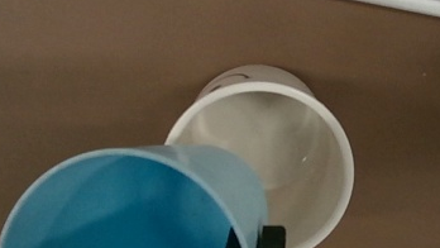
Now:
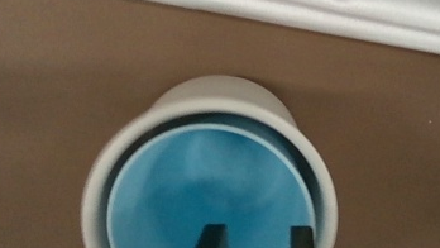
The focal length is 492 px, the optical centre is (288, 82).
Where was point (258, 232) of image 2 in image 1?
moved
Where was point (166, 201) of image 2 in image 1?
moved
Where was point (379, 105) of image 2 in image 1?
[381, 58]
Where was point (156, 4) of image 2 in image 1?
out of view
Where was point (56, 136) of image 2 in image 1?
[112, 81]
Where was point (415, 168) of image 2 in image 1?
[410, 112]
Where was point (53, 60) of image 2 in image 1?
[110, 17]
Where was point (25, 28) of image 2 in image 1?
out of view
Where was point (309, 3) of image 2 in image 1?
out of view
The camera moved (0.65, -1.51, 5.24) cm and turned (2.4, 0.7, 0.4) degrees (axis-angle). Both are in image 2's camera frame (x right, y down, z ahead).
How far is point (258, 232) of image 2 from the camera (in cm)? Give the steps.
In image 1: it moved, so can't triangulate
Depth ≈ 22.3 cm
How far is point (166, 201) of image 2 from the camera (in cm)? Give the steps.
In image 1: it moved, so can't triangulate
Depth ≈ 21.9 cm
